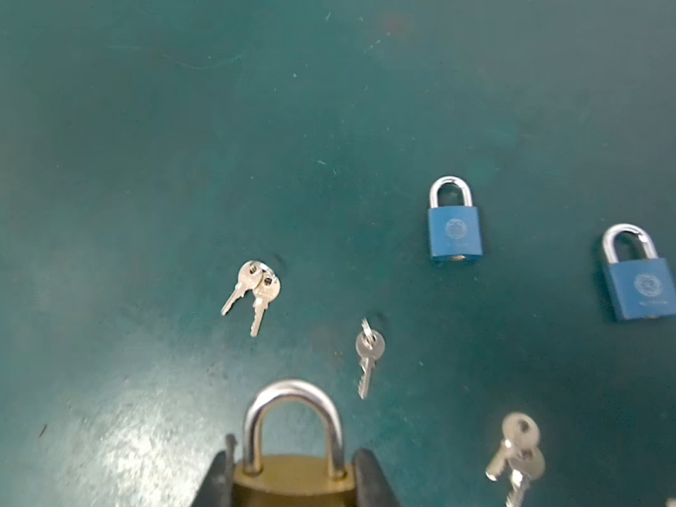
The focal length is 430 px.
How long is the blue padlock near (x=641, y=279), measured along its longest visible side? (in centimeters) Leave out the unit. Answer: 4.2
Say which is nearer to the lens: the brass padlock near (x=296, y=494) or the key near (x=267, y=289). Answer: brass padlock
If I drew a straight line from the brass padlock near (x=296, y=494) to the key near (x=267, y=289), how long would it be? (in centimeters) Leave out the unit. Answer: 15.8
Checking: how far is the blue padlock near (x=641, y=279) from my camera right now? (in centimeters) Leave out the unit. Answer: 19.3
